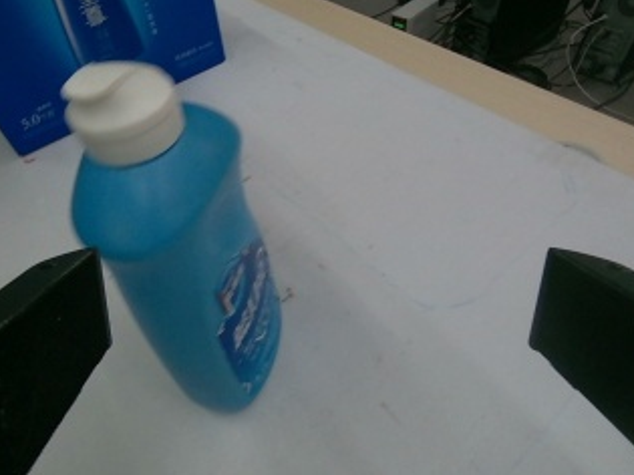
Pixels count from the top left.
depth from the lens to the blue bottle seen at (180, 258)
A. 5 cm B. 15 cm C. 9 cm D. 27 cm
B. 15 cm
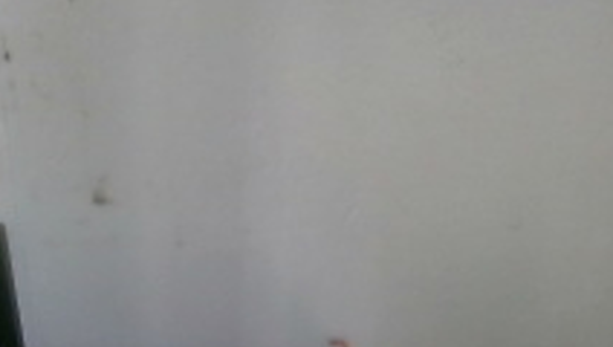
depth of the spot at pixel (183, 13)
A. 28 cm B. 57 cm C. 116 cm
A. 28 cm
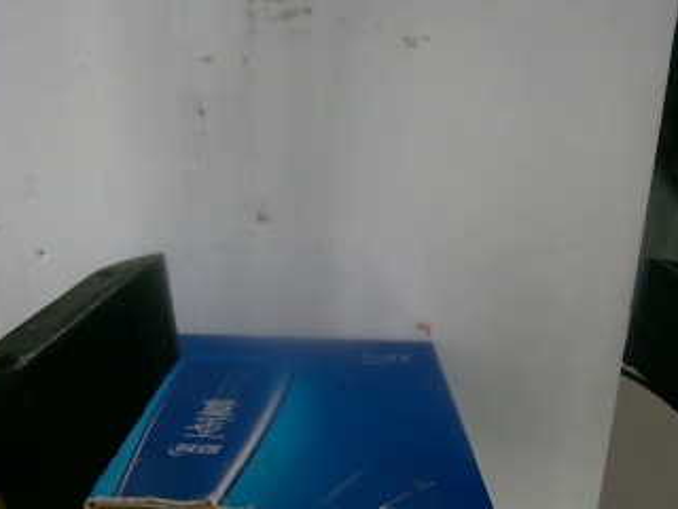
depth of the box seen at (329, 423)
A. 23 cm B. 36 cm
A. 23 cm
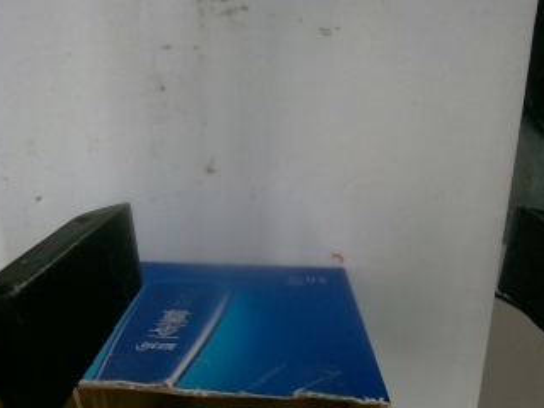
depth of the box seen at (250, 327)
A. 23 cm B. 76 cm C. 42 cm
A. 23 cm
